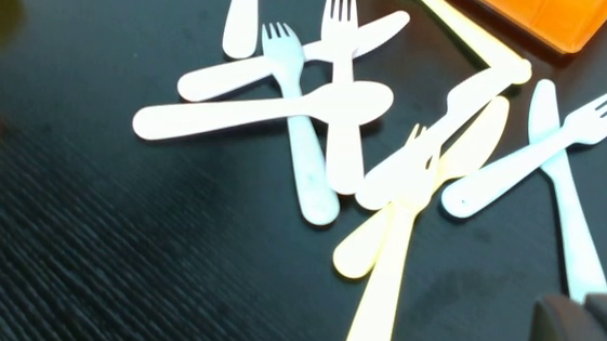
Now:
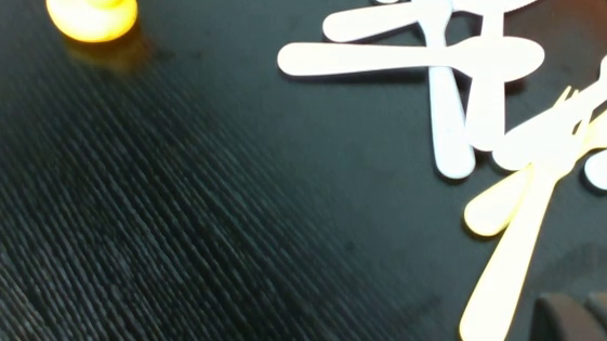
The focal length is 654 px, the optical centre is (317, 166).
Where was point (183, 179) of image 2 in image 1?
[39, 262]
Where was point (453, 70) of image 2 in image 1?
[311, 118]
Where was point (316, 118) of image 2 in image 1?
[178, 181]
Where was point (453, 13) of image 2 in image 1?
[306, 63]
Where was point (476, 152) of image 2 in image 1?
[339, 196]
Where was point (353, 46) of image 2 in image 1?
[210, 103]
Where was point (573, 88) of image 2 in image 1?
[421, 125]
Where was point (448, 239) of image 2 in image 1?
[320, 287]
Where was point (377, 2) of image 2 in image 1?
[230, 58]
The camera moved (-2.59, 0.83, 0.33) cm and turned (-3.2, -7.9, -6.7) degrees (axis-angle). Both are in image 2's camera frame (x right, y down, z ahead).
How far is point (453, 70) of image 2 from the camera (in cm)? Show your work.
Same point in image 1: (311, 118)
Lens distortion: small
Without the rotation = (311, 118) rotated by (3.2, 7.9, 6.7) degrees = (410, 85)
Shift in x = 410 − 453 = -43 px
Pixels from centre = 410 − 317 = 93 px
Depth = (focal length × move right − pixels from centre × move ahead) ÷ shift = (654 × (-2.59) − 93 × 0.33) ÷ (-43) = (-1693.86 − 30.69) ÷ (-43) = -1724.55 ÷ (-43) = 40.1 cm
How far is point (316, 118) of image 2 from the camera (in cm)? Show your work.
Same point in image 1: (178, 181)
Lens distortion: small
Without the rotation = (178, 181) rotated by (3.2, 7.9, 6.7) degrees = (271, 134)
Shift in x = 271 − 316 = -45 px
Pixels from centre = 271 − 317 = -46 px
Depth = (focal length × move right − pixels from centre × move ahead) ÷ shift = (654 × (-2.59) − (-46) × 0.33) ÷ (-45) = (-1693.86 − (-15.18)) ÷ (-45) = -1678.68 ÷ (-45) = 37.3 cm
